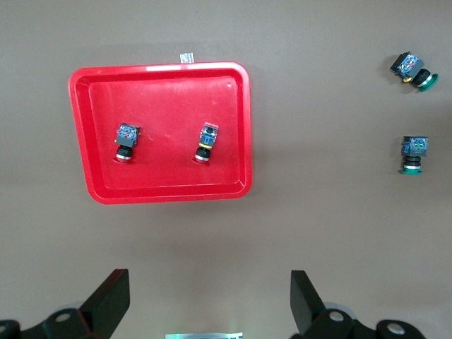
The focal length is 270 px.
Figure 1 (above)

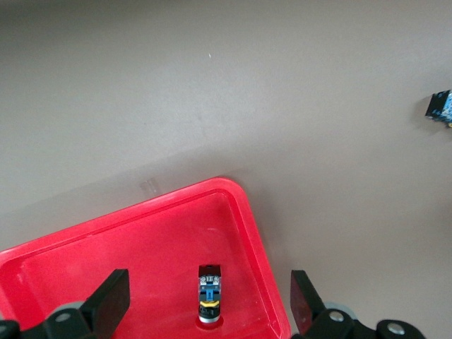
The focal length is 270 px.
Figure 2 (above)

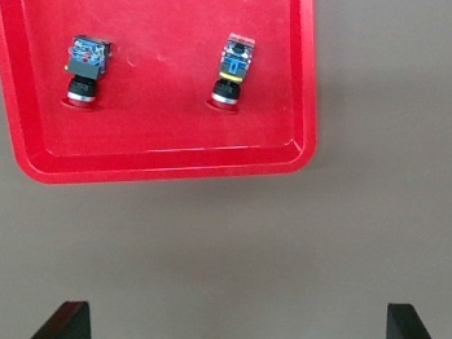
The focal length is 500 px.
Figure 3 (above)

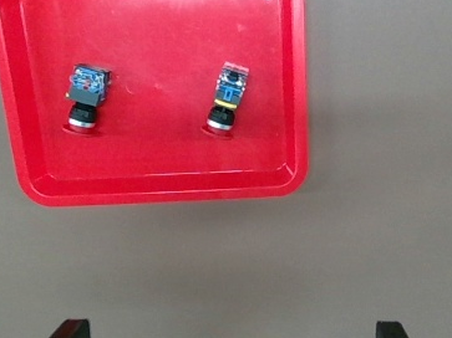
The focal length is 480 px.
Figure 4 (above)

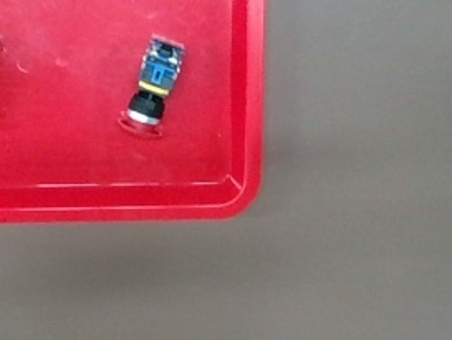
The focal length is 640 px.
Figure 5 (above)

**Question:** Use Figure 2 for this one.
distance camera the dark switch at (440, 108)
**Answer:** 0.360 metres

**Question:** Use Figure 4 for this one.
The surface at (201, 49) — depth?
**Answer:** 0.540 metres

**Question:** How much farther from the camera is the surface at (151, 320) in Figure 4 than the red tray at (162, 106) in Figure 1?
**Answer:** 0.115 metres

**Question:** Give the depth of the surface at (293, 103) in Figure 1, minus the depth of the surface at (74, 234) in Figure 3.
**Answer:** -0.091 metres

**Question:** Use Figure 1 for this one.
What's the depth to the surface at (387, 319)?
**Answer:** 0.685 metres

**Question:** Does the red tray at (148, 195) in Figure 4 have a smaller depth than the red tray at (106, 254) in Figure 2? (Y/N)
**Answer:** N

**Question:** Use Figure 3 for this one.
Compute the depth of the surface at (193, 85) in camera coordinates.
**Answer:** 0.559 metres

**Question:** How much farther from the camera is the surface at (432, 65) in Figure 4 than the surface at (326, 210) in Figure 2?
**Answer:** 0.149 metres

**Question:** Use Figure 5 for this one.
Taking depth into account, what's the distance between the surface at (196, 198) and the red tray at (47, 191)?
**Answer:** 0.131 metres

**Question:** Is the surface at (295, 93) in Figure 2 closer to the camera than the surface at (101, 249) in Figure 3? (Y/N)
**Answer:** Y

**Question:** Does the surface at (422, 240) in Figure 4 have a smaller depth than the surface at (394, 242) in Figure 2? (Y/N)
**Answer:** N

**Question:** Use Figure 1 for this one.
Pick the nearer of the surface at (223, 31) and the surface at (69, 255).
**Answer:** the surface at (223, 31)

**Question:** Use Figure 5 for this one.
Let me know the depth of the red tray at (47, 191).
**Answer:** 0.553 metres

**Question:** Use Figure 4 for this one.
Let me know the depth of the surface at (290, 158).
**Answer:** 0.562 metres

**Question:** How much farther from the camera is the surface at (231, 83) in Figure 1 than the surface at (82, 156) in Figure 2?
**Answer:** 0.181 metres

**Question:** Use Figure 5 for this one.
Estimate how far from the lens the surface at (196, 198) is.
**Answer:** 0.557 metres

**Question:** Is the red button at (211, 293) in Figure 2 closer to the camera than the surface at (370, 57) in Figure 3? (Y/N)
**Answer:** Y

